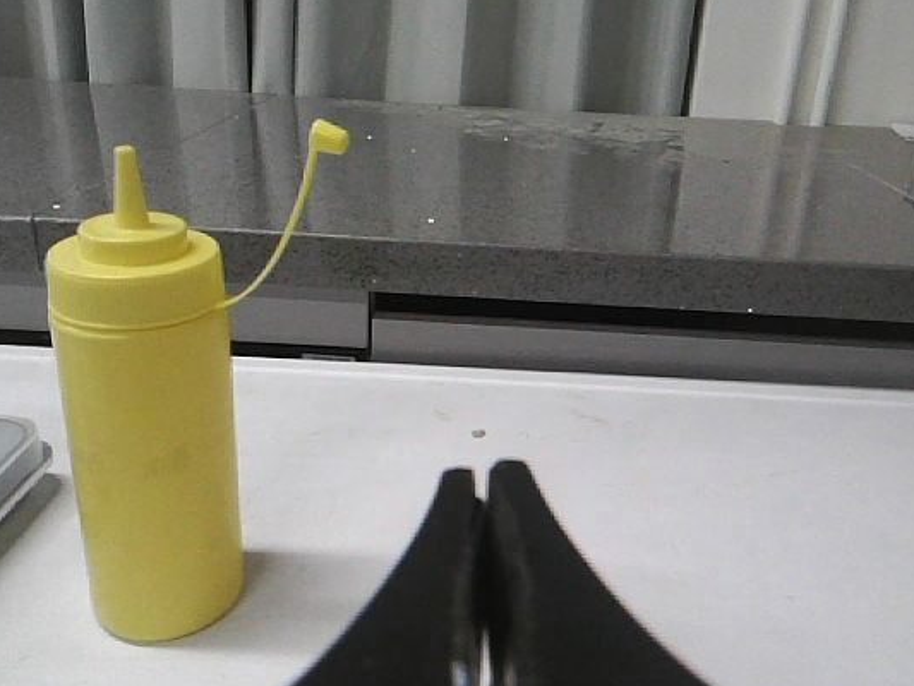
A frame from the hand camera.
In this image, is the bottle at 136,288 less than 50 centimeters from the tips of the fingers?
Answer: Yes.
